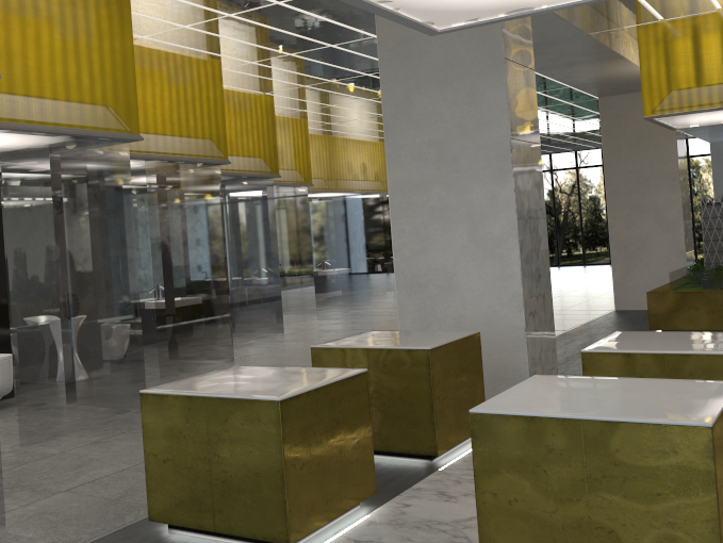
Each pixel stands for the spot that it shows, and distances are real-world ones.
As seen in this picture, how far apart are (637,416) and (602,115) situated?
2047 centimetres

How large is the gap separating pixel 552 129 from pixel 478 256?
27.0m

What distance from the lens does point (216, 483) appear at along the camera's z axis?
22.8 ft

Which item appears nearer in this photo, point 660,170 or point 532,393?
point 532,393

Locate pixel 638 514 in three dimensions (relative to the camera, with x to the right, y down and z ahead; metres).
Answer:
(1.48, 1.36, 5.78)

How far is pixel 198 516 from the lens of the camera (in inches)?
277

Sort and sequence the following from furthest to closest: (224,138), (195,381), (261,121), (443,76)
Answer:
1. (261,121)
2. (224,138)
3. (443,76)
4. (195,381)

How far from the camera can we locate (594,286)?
34601 mm

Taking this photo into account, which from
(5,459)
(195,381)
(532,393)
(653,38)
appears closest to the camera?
(532,393)

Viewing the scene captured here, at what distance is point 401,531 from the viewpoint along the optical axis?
739 centimetres

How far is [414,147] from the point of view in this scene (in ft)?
41.3

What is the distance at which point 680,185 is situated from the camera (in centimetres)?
2474

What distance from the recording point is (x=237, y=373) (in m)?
8.03

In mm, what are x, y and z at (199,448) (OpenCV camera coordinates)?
(-1231, 1372, 6988)

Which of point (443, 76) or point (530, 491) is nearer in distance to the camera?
point (530, 491)

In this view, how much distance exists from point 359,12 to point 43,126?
6.28m

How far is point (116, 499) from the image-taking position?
8.19 m

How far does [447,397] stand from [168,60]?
9.04 m

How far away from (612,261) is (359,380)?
18.6 meters

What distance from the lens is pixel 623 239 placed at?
25.3 m

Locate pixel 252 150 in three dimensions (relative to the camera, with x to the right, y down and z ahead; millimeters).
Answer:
(-2519, -2865, 21667)

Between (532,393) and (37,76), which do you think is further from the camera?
(37,76)

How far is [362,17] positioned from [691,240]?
13.4 meters
